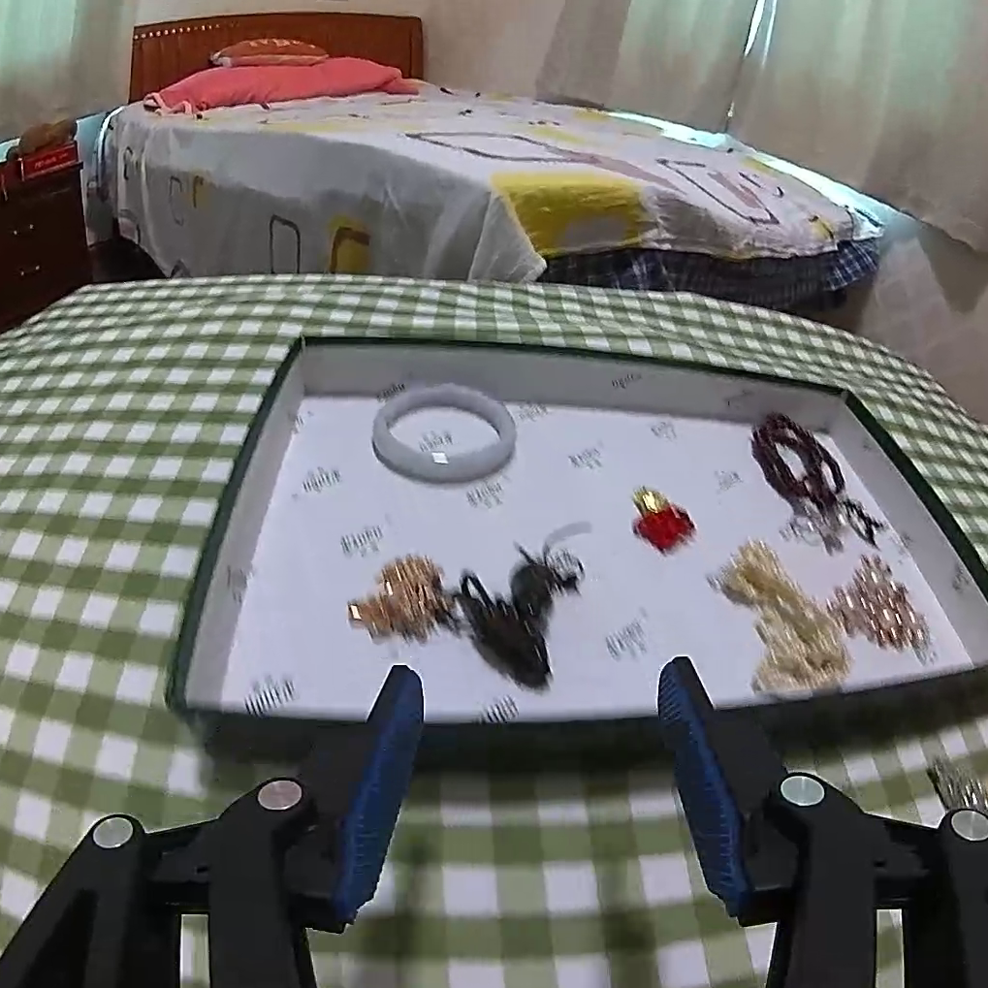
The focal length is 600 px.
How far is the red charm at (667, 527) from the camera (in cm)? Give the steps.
Physical span ≈ 3.1 cm
Endpoints: (633, 503), (687, 541)
Apparent span = √((687 − 633)² + (541 − 503)²) = 66 px
Distance = focal length × physical span / apparent span = 600 × 3.1 / 66 = 28.2 cm
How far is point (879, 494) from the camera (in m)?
0.311
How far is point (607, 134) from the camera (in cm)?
116.2
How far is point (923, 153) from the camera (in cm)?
112.3
